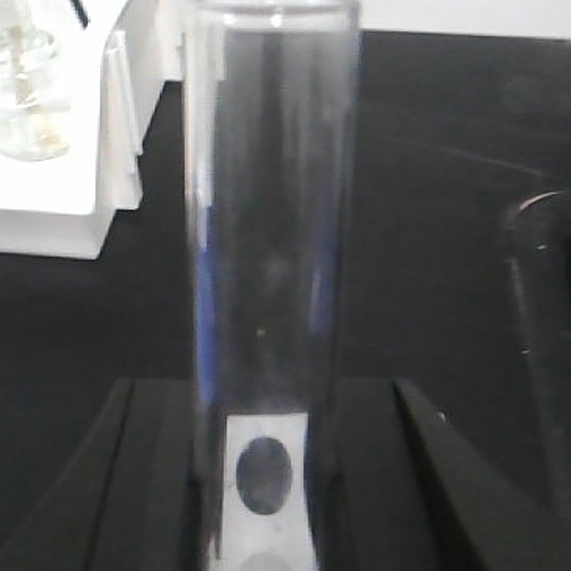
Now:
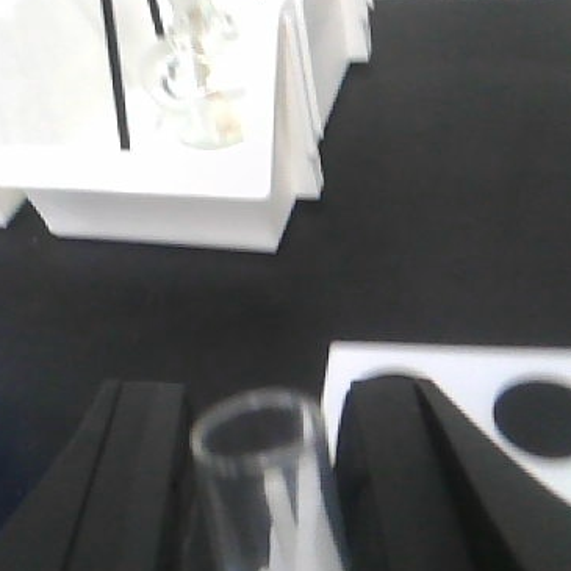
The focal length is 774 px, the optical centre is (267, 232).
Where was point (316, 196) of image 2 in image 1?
[135, 207]
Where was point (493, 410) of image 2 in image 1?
hidden
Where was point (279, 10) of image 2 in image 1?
[103, 45]
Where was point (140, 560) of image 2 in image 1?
on the gripper
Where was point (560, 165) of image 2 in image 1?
[344, 186]
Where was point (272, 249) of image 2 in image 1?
[94, 256]
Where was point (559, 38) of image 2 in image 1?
hidden
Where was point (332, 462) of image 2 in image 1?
on the gripper
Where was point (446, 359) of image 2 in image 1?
hidden
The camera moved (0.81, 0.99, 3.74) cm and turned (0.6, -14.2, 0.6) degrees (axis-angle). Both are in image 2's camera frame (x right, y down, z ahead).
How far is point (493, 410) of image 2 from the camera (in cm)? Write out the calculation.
Match in image 1: hidden, so can't triangulate
Depth by eye ~ 27.8 cm
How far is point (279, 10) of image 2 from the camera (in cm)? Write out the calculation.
Match in image 1: (103, 45)
Lens distortion: small
Without the rotation = (103, 45) rotated by (-0.6, 14.2, -0.6) degrees = (296, 58)
Shift in y = 58 - 10 = 48 px
Pixels from centre = 58 - 232 = -174 px
Depth = (focal length * move down - pixels from centre * move ahead) / shift = (774 * 0.99 - (-174) * 3.74) / 48 = (766.26 - (-650.76)) / 48 = 1417.02 / 48 = 29.5 cm
